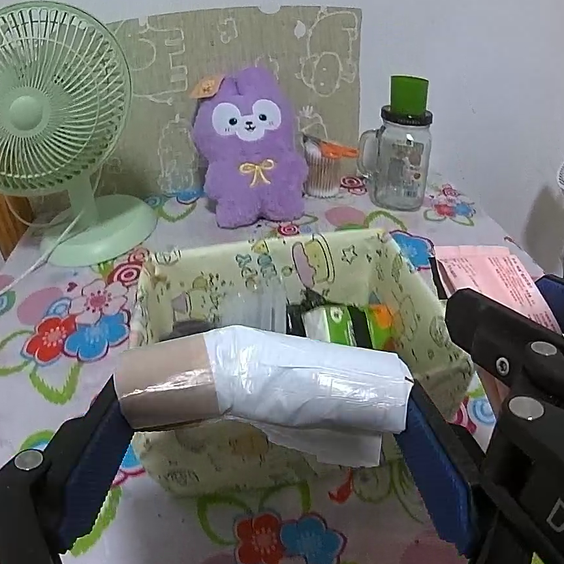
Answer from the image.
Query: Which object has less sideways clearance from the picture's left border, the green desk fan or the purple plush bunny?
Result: the green desk fan
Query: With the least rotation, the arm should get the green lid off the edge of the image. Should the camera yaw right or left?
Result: left
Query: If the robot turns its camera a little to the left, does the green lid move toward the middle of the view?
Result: no
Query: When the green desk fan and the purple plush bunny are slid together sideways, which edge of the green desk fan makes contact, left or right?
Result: right
